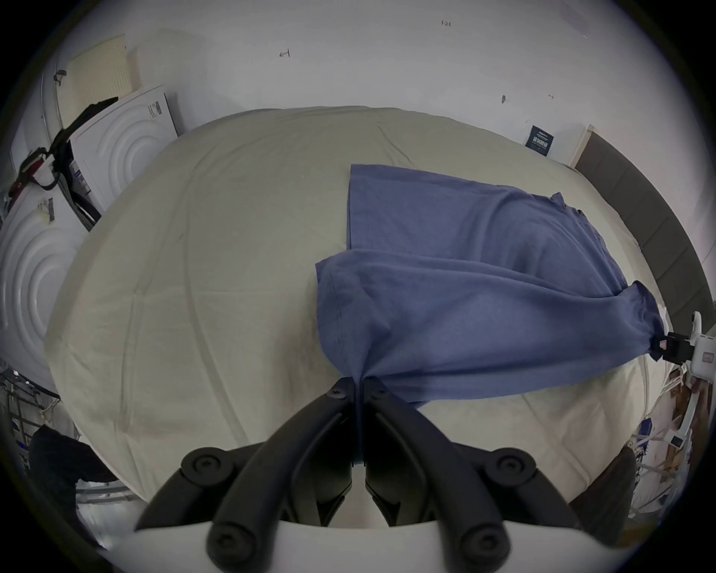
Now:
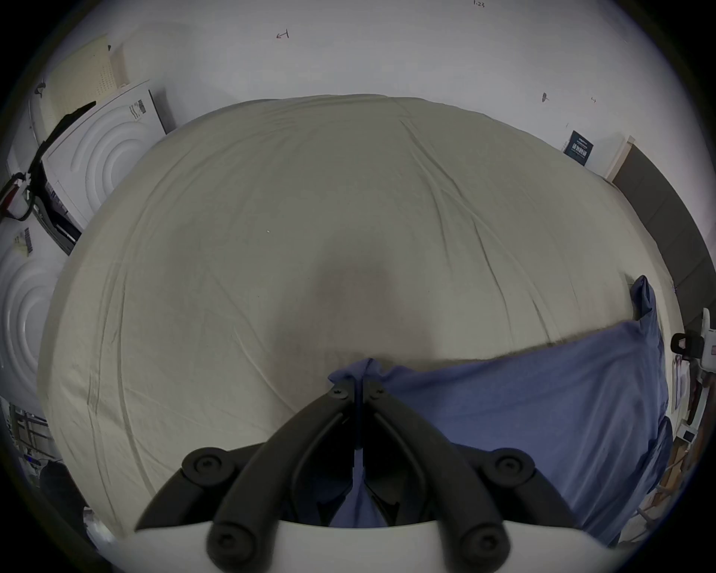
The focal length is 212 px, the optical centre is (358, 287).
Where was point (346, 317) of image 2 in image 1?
[352, 203]
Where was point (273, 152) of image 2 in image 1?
[296, 143]
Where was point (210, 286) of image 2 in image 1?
[274, 197]
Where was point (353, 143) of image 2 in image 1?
[348, 139]
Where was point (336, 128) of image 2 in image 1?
[335, 130]
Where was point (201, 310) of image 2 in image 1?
[270, 207]
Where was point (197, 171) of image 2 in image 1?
[240, 153]
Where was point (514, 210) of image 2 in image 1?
[449, 170]
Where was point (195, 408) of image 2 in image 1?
[265, 246]
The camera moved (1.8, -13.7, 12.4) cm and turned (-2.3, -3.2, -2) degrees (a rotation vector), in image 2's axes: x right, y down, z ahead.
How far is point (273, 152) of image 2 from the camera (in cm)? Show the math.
In image 1: (296, 143)
Lens distortion: too large to triangulate
Estimated depth ≈ 23.5 cm
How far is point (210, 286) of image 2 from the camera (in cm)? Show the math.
In image 1: (274, 197)
Lens distortion: too large to triangulate
Estimated depth ≈ 13.8 cm
